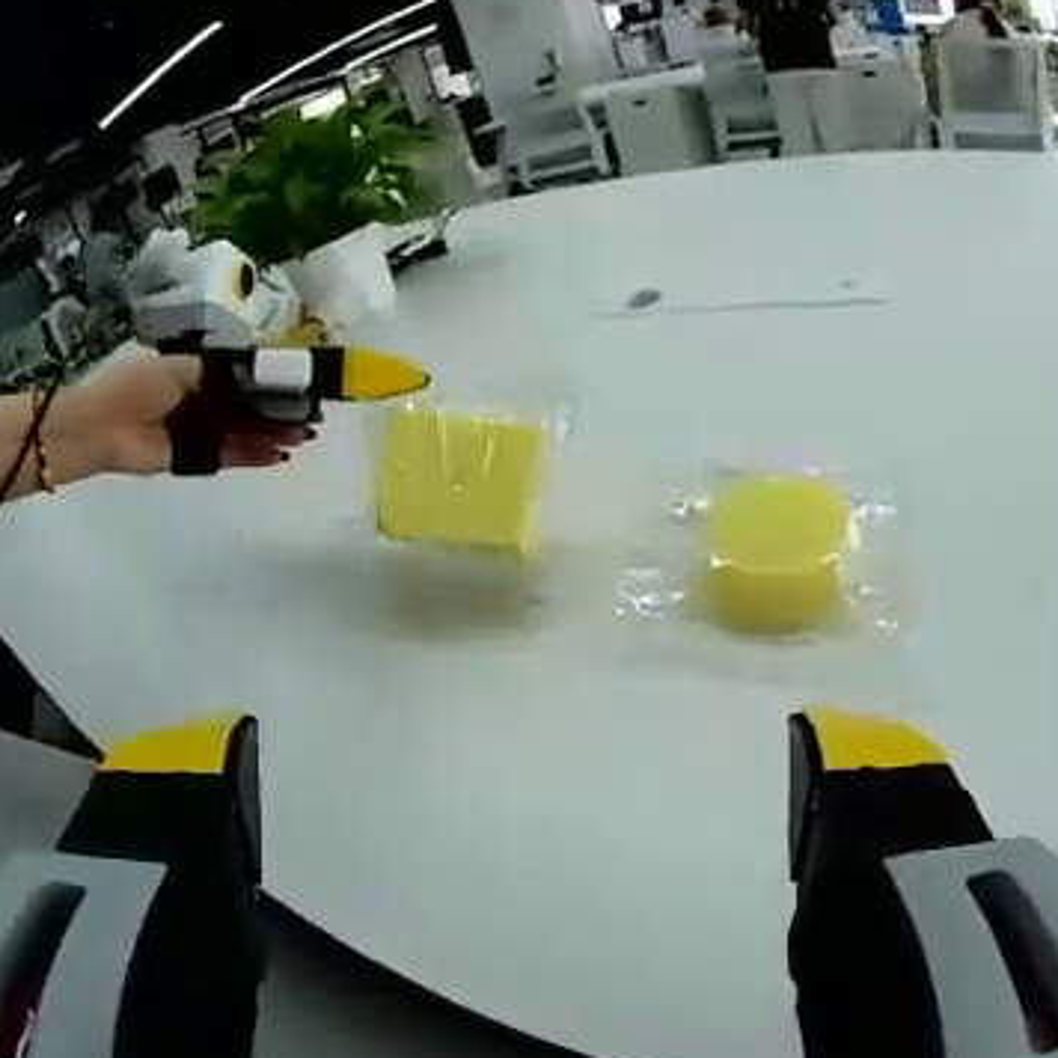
the square block at x=462, y=476_width: 3.7 in
farther item, the round block at x=783, y=551 vs the potted plant at x=310, y=191: the potted plant
the square block at x=462, y=476 camera distance: 13.9 in
